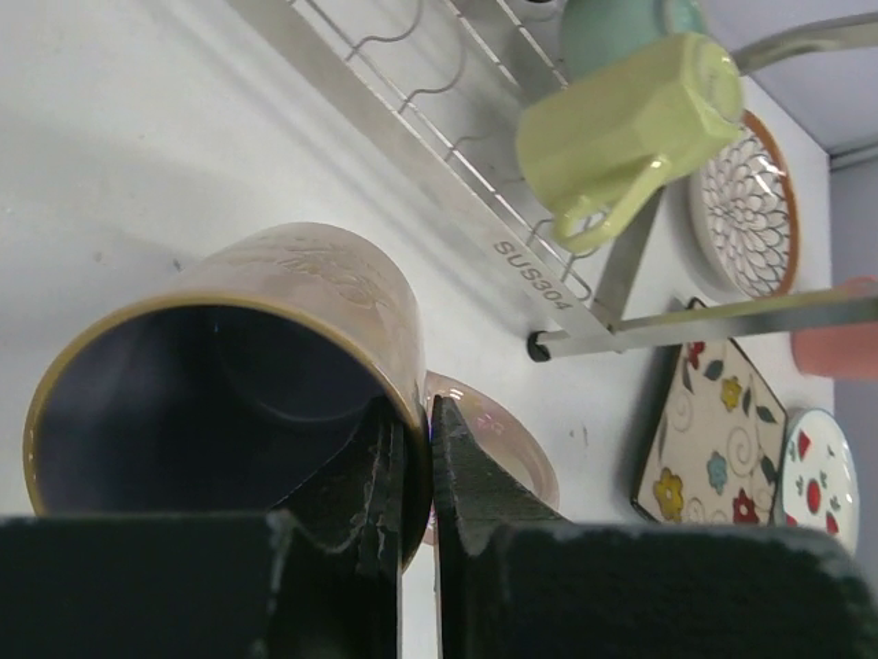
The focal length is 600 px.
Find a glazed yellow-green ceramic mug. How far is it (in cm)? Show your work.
Pixel: (639, 122)
Opposite edges: (600, 69), (662, 185)
Span in the image = sqrt((662 - 600)^2 + (185 - 69)^2) = 132 px
True span: about 7.6 cm
Depth = focal length * true span / span in the image = 600 * 7.6 / 132 = 34.5 cm
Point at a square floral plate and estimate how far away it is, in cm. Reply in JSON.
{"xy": [708, 479], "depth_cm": 54.4}
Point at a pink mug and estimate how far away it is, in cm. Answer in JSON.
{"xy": [862, 350], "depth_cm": 63.3}
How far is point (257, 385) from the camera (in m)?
0.191
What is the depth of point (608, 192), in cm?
34.5
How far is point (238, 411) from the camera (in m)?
0.185
